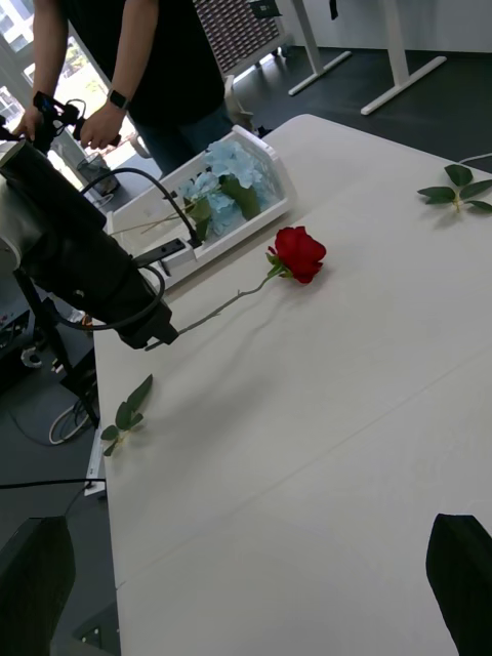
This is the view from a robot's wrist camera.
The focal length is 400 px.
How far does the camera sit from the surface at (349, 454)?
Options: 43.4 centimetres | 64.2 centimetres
43.4 centimetres
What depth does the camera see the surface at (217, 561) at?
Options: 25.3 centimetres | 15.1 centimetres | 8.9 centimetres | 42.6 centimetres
42.6 centimetres
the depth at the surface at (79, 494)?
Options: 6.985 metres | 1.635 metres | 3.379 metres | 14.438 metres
1.635 metres
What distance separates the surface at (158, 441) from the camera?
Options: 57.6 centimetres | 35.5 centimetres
57.6 centimetres
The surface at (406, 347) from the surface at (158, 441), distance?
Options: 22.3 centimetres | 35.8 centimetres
35.8 centimetres
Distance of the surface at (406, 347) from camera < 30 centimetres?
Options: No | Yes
No
